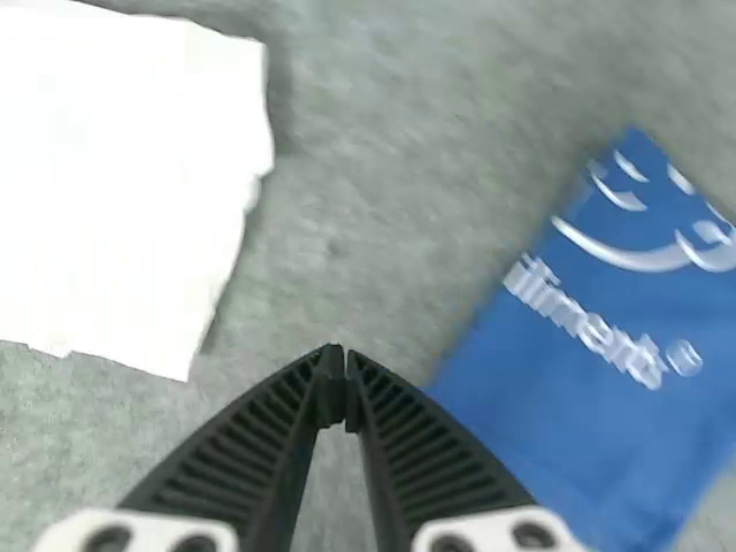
> How distant is the white shirt located at [116, 173] from the blue printed shirt located at [598, 358]?
22.4 centimetres.
> depth of the white shirt located at [116, 173]
22.8 centimetres.
> What's the depth of the blue printed shirt located at [598, 358] in this frame?
22.3 centimetres.
